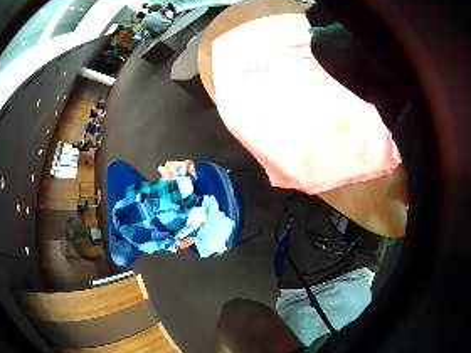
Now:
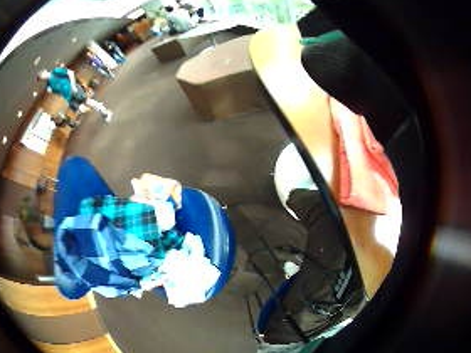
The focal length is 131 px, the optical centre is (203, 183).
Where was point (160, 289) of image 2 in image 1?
[192, 248]
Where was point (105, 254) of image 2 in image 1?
[147, 217]
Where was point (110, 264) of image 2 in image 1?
[151, 224]
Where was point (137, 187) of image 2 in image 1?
[162, 171]
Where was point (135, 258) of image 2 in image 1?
[167, 214]
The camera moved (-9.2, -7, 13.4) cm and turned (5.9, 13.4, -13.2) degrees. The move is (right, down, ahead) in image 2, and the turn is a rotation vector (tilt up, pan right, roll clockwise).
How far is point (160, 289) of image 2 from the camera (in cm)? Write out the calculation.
Match in image 1: (192, 248)
Lens distortion: too large to triangulate
Estimated depth ≈ 40.6 cm
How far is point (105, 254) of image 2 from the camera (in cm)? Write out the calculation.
Match in image 1: (147, 217)
Lens distortion: too large to triangulate
Estimated depth ≈ 24.7 cm
